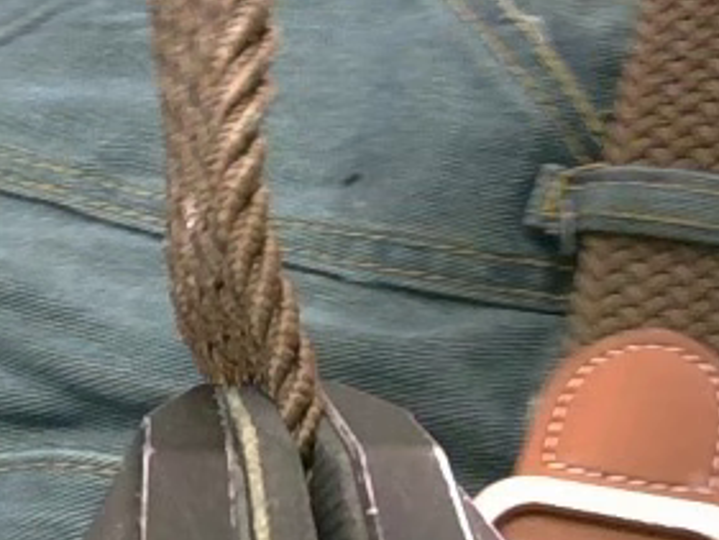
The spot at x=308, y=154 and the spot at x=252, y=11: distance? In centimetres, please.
Approx. 14.0 centimetres
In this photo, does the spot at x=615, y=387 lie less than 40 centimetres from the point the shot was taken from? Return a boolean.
True
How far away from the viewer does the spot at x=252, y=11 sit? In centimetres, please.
Approx. 8.8 centimetres
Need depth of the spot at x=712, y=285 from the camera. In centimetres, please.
Approx. 18.4 centimetres
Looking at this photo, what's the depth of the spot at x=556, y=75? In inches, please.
Approx. 9.0 inches
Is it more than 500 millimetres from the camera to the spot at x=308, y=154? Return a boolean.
False
